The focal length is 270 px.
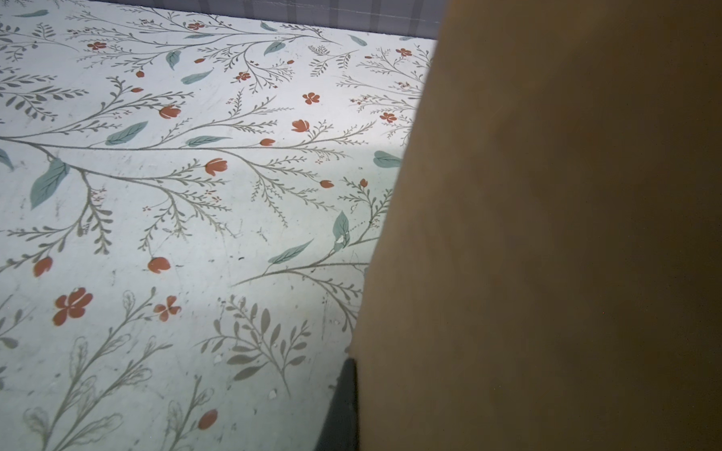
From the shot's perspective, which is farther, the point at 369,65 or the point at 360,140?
the point at 369,65

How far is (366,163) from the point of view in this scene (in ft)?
0.70

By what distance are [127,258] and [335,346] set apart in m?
0.13

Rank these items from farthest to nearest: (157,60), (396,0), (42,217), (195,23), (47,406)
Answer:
(396,0), (195,23), (157,60), (42,217), (47,406)

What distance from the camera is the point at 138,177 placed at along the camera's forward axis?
183mm

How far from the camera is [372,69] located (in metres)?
0.29

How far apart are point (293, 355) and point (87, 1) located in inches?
17.07

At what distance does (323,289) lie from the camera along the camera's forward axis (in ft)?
0.51

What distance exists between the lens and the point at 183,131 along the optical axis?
8.30 inches

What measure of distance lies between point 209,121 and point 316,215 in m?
0.12

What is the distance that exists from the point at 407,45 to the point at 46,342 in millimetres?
390

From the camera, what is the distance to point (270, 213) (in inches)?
7.07

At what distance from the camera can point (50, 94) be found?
21.6cm

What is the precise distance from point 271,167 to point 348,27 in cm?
28.9

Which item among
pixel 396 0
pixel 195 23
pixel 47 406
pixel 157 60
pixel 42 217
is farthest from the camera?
pixel 396 0

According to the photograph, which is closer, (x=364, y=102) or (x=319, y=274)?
(x=319, y=274)

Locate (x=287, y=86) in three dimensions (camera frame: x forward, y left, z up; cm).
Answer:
(25.8, 7.1, 12.5)

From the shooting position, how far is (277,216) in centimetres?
17.9

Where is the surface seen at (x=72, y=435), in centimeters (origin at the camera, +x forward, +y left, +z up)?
(11.2, 11.8, -8.0)

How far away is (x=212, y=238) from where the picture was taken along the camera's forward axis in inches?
6.52

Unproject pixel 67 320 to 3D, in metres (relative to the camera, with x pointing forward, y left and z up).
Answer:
(0.134, 0.144, -0.044)

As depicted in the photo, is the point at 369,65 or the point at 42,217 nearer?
the point at 42,217

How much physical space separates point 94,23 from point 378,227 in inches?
14.23
